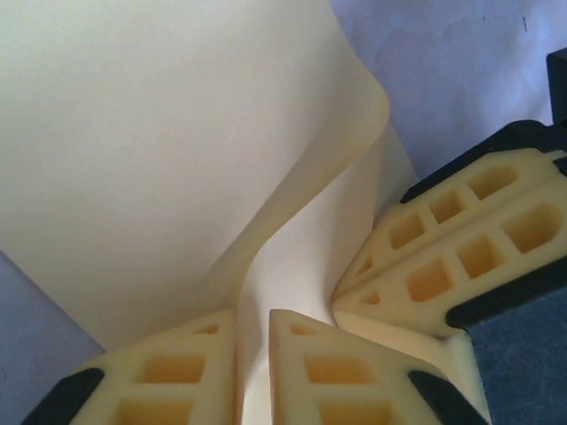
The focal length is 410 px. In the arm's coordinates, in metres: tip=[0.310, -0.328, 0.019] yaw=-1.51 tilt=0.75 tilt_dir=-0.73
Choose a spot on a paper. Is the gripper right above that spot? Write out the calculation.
Paper: at (135, 86)
Where the gripper would land: (243, 324)
Gap right in the image ≈ -0.028 m
Gap up in the image ≈ 0.054 m
Image right, in the arm's axes = (cos(yaw), sin(yaw)) = (cos(-1.51), sin(-1.51)) = (0.061, -0.998)
Image up, in the arm's axes = (-sin(yaw), cos(yaw)) = (0.998, 0.061)
Move = gap right × image right + gap up × image up = -0.028 × (0.061, -0.998) + 0.054 × (0.998, 0.061) = (0.052, 0.031) m
Target = tip + move = (0.310, -0.328) + (0.052, 0.031) = (0.362, -0.297) m
Distance to move = √(0.052² + 0.031²) = 0.061 m
Lined up (within 0.02 m)? 0.061 ≥ 0.02, so no
